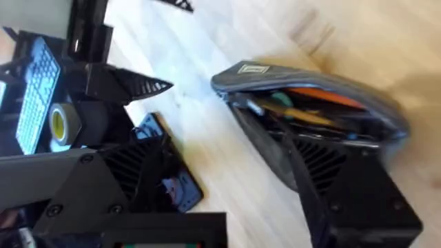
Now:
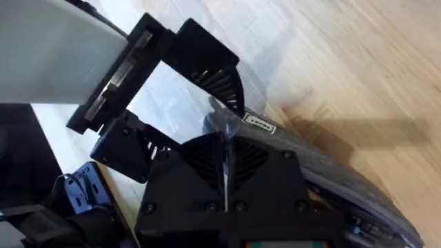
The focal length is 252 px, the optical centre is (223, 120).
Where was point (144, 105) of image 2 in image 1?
[180, 59]
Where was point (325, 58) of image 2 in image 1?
out of view
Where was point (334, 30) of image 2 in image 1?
out of view
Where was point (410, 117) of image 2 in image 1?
[426, 12]
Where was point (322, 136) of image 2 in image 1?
[331, 54]
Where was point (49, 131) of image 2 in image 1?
hidden
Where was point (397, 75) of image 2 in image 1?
out of view
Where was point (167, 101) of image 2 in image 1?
[195, 52]
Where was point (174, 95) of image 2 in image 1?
[200, 45]
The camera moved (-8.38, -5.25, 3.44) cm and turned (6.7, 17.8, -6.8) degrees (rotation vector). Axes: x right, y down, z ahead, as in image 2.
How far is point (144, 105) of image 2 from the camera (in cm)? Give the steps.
Match in image 1: (180, 59)
Lens distortion: small
Without the rotation = (180, 59) rotated by (-6.7, -17.8, 6.8) degrees = (101, 75)
Shift in x = 101 - 144 = -43 px
Pixels from centre = 101 - 223 = -122 px
Depth = (focal length * move right - pixels from centre * move ahead) / shift = (252 * (-8.38) - (-122) * 3.44) / (-43) = (-2111.76 - (-419.68)) / (-43) = -1692.08 / (-43) = 39.4 cm
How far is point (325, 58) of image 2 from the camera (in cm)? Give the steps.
Match in image 1: out of view, so can't triangulate
Depth by eye ~ 31.2 cm
